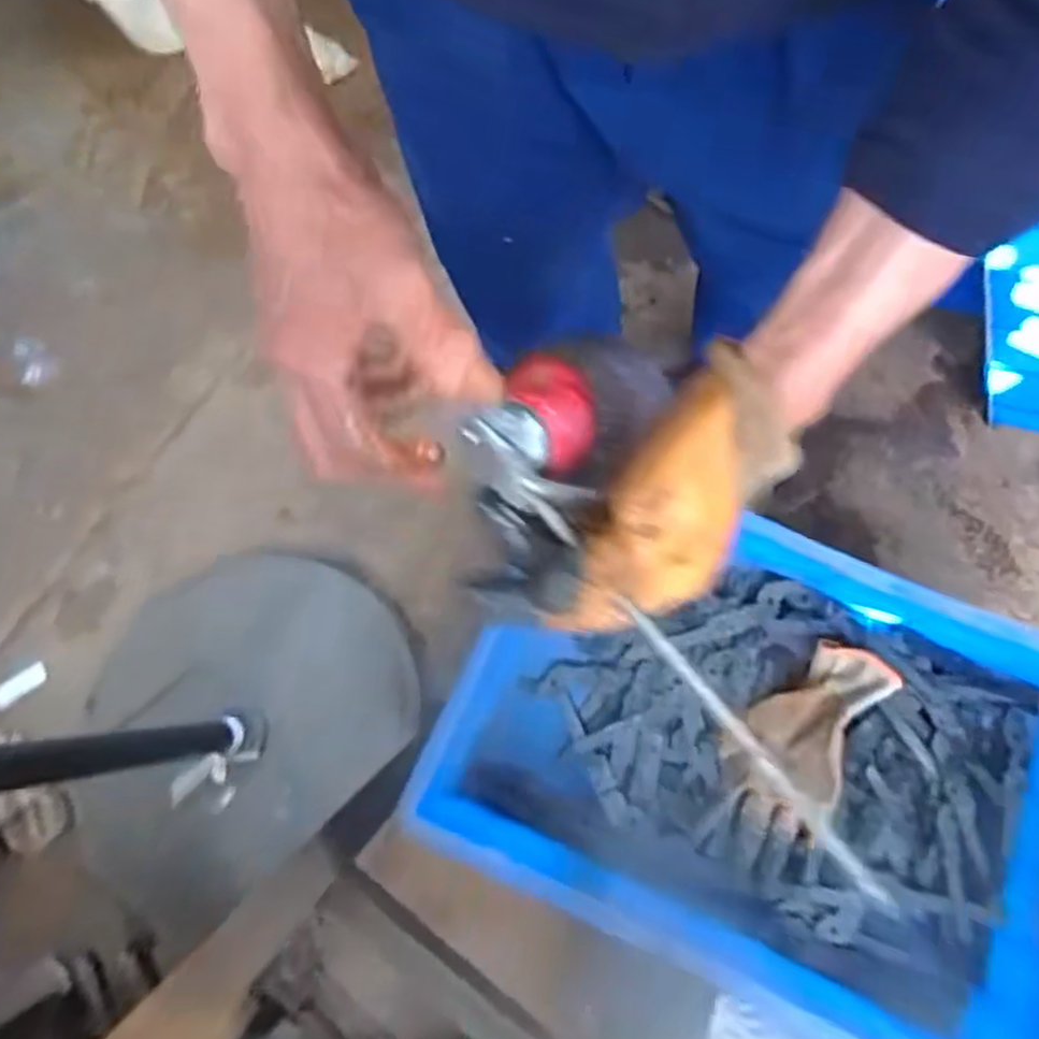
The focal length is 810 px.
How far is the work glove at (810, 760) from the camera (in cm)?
73.2
